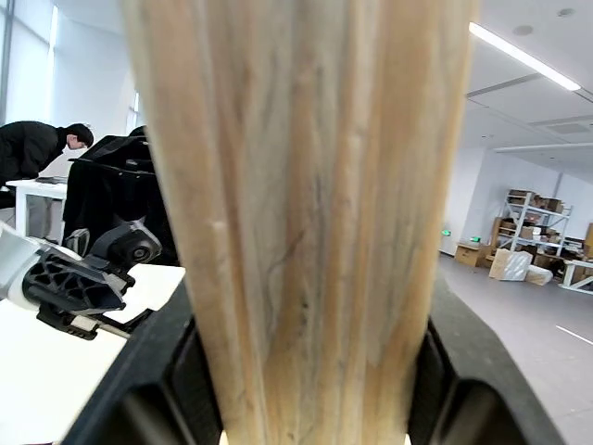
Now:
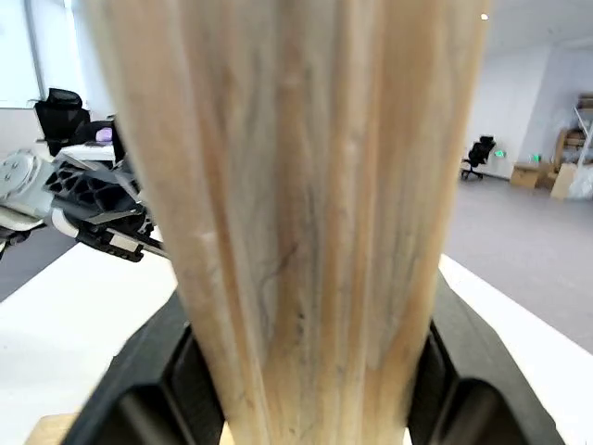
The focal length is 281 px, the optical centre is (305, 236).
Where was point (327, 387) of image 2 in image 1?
moved
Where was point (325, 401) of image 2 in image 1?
moved
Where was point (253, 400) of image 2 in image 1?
moved
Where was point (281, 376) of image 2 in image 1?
moved
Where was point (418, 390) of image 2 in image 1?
on the gripper
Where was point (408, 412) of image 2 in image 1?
on the gripper
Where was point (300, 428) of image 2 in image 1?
moved
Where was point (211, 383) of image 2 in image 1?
on the gripper
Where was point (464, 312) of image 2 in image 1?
on the gripper
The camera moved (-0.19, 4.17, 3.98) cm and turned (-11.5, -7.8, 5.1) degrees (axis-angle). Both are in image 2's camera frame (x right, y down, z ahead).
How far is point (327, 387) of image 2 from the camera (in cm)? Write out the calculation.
Match in image 1: it moved, so can't triangulate
Depth ≈ 6.1 cm
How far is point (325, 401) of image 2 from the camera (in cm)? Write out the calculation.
Match in image 1: it moved, so can't triangulate
Depth ≈ 6.2 cm
